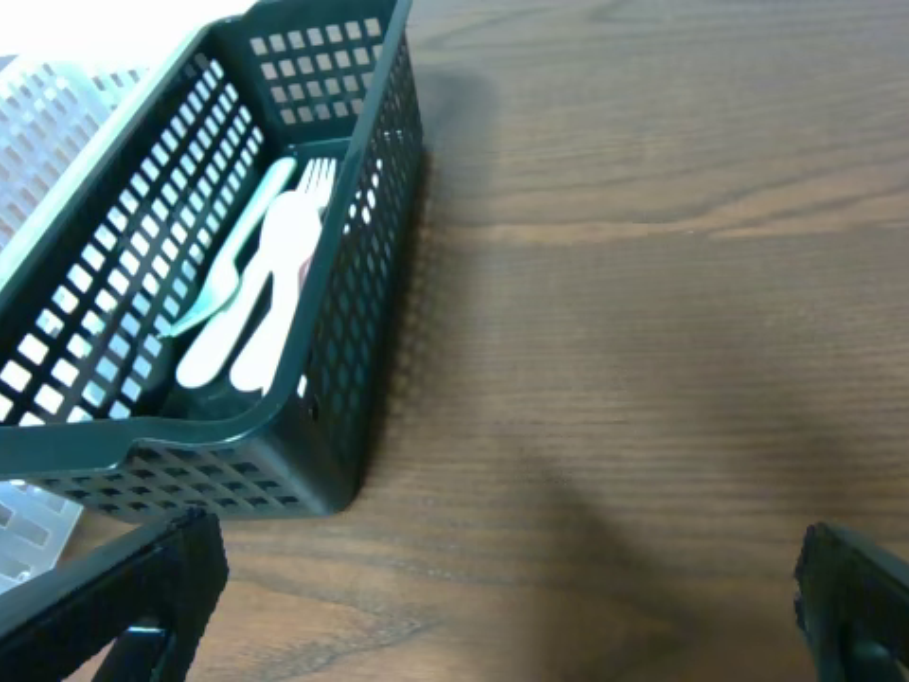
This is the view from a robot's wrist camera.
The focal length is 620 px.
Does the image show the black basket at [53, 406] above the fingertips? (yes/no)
yes
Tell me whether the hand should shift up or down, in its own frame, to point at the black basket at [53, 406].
down
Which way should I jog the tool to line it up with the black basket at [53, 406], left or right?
left
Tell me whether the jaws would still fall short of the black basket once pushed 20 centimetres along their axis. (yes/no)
no
